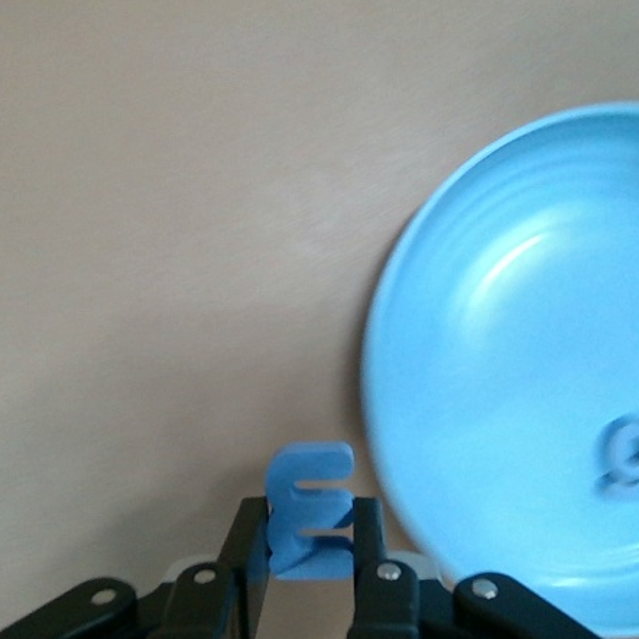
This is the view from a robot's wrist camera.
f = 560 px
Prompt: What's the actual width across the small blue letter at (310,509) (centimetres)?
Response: Roughly 2.2 centimetres.

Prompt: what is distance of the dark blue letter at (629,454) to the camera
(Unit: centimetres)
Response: 22.4 centimetres.

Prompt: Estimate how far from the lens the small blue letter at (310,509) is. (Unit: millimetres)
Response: It's 144 millimetres away.

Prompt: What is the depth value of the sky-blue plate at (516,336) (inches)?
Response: Looks like 8.7 inches.

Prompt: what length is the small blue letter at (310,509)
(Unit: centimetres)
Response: It's 3.6 centimetres long.

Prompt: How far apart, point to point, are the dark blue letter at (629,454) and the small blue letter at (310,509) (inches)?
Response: That's roughly 5.8 inches.

